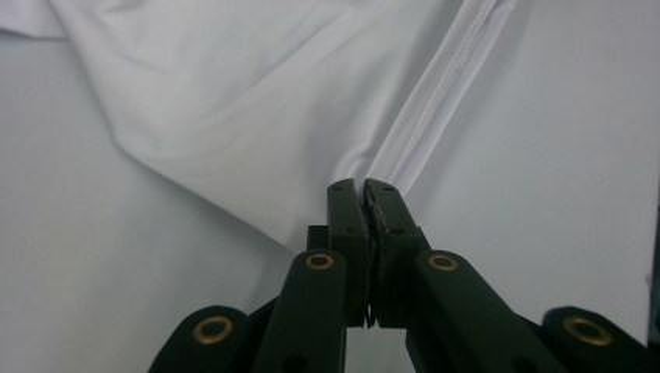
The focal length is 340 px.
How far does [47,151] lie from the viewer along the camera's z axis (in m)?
0.146

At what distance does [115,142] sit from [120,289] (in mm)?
63

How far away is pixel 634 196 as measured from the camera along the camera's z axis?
0.138 meters

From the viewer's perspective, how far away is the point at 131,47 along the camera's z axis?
159 mm

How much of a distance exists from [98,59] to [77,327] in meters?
0.116

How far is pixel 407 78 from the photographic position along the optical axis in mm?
150

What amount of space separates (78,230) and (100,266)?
0.060 feet

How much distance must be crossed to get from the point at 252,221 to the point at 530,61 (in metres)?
0.144

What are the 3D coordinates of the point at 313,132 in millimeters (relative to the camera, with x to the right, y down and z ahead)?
(-7, -23, 146)

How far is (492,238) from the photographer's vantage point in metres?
0.132

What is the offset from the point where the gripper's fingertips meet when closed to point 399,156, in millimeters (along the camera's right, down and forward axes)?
(18, -20, 21)

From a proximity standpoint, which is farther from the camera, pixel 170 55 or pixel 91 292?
pixel 170 55

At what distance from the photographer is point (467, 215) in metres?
0.134

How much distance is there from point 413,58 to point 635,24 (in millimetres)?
113

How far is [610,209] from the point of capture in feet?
0.447

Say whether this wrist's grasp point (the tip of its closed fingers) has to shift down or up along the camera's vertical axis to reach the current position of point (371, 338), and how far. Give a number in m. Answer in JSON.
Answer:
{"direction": "down", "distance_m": 0.043}

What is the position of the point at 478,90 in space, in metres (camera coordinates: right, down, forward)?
(0.067, -0.043, 0.151)

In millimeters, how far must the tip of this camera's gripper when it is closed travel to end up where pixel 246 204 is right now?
43

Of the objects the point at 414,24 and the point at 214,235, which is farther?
the point at 414,24

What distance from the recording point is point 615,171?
14.1 cm

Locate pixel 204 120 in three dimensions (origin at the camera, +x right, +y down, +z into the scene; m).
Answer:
(-0.055, -0.029, 0.147)

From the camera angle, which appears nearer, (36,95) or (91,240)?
(91,240)

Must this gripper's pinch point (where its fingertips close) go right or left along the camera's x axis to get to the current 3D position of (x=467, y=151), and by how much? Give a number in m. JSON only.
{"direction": "right", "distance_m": 0.049}

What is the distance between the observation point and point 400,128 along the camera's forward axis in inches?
5.50

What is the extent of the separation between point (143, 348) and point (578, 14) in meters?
0.241
